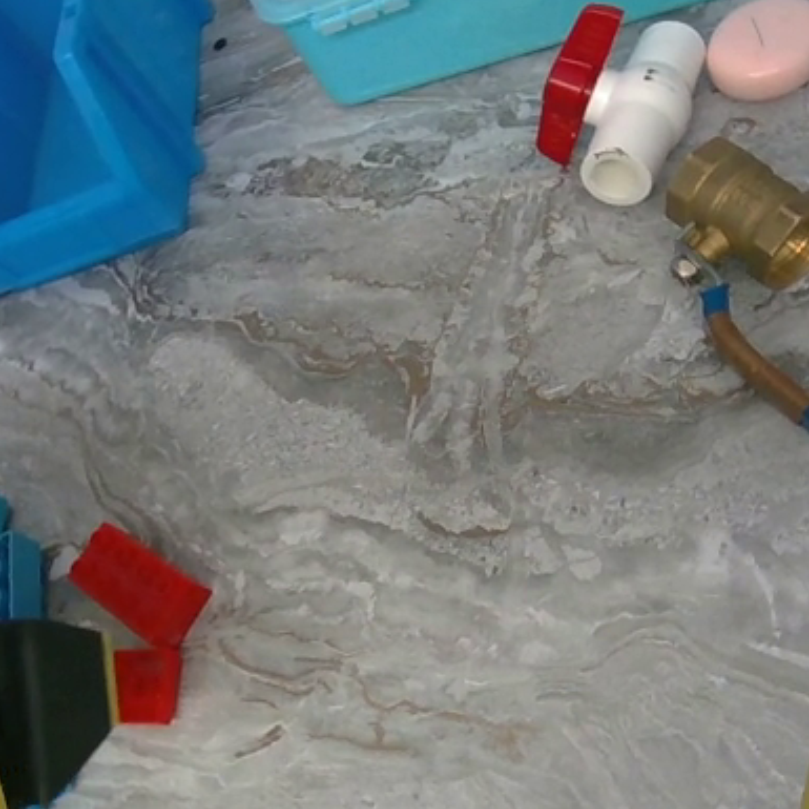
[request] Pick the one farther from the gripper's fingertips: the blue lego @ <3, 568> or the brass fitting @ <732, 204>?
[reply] blue lego
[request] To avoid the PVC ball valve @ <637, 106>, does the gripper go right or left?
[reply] left
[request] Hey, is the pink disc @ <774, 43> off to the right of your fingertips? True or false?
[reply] true
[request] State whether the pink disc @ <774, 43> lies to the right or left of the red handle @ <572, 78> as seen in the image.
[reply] right
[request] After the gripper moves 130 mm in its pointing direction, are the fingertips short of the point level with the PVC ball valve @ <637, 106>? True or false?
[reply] true
